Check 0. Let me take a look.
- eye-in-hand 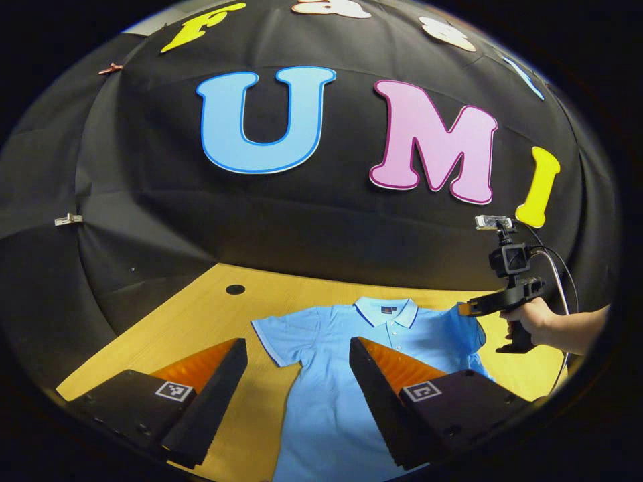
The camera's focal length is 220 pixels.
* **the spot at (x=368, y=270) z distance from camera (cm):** 58
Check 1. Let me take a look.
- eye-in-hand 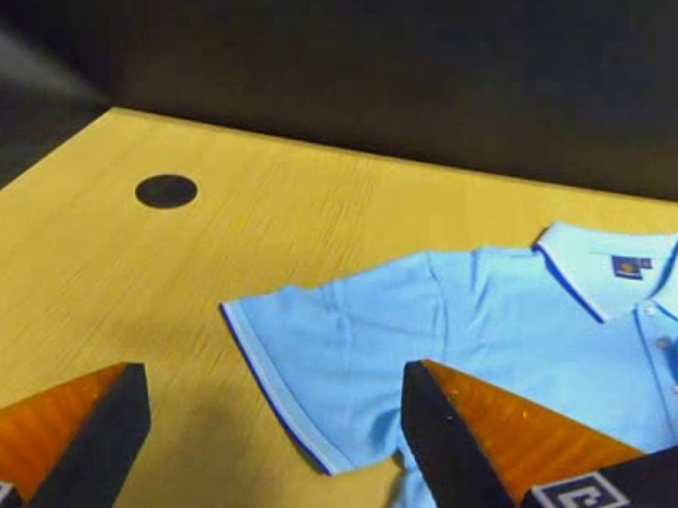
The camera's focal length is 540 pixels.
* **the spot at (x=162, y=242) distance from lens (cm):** 36
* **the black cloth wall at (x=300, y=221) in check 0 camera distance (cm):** 51
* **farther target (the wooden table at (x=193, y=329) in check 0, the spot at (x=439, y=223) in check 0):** spot at (x=439, y=223) in check 0
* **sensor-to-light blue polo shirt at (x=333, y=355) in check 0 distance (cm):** 34
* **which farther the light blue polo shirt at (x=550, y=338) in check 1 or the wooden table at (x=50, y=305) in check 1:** light blue polo shirt
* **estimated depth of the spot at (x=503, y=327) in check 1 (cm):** 36
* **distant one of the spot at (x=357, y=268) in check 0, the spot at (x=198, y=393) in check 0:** spot at (x=357, y=268) in check 0
